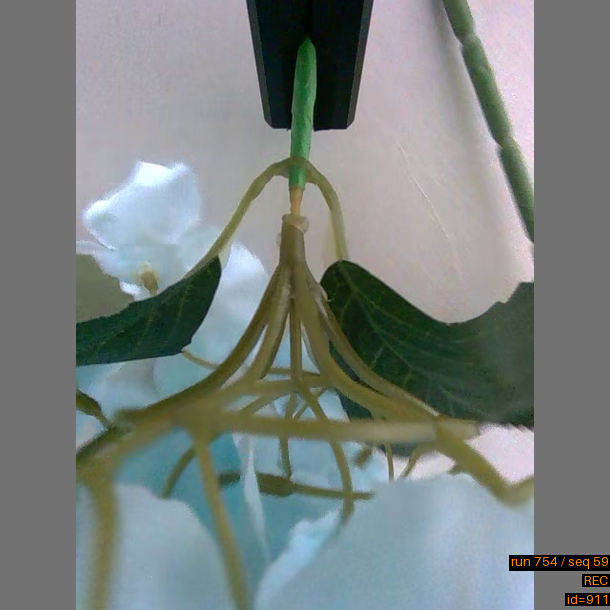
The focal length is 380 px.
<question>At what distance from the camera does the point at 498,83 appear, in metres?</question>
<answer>0.114</answer>
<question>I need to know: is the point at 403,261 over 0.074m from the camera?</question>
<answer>yes</answer>
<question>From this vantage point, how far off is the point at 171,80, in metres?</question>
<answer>0.108</answer>
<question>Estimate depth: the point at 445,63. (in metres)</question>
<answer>0.112</answer>
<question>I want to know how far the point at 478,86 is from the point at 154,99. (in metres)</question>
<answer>0.098</answer>
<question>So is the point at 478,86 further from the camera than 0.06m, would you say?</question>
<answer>yes</answer>
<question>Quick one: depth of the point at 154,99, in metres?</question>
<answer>0.108</answer>
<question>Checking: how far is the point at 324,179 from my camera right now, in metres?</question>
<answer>0.115</answer>
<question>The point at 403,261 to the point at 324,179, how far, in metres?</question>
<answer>0.036</answer>
